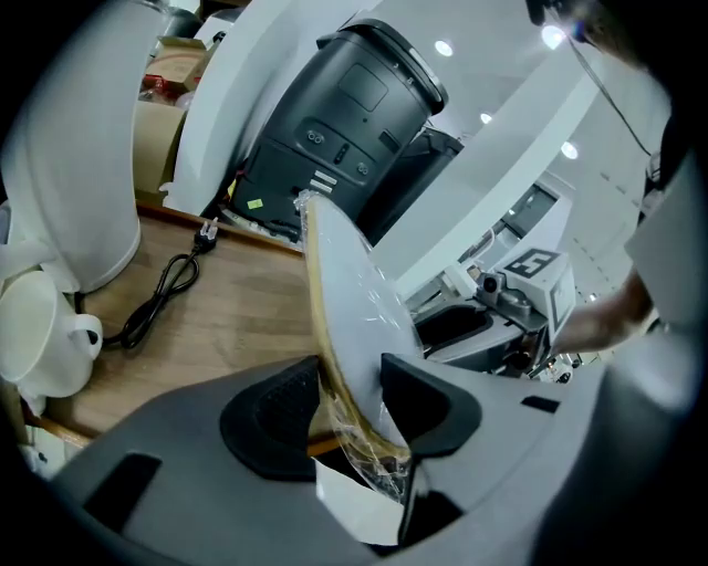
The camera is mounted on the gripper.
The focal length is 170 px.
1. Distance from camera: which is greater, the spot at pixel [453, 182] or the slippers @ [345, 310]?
The spot at pixel [453, 182] sits farther back.
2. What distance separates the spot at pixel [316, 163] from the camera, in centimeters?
54.3 centimeters or so.
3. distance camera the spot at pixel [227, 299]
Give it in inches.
Close to 7.0 inches.
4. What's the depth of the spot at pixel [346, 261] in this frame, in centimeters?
13.2 centimeters or so.
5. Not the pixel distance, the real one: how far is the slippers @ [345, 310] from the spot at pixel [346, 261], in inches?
It's about 1.6 inches.
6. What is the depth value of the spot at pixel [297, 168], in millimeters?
The spot at pixel [297, 168] sits about 537 millimeters away.
